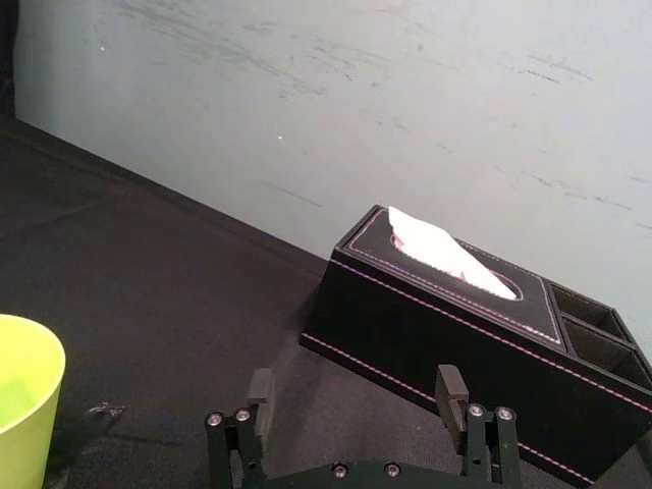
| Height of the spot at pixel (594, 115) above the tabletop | 243 mm |
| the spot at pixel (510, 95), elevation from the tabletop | 230 mm |
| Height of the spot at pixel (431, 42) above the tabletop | 260 mm |
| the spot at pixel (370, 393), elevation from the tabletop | 0 mm |
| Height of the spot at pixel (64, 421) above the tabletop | 0 mm |
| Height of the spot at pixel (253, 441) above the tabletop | 109 mm |
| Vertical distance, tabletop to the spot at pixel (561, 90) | 258 mm |
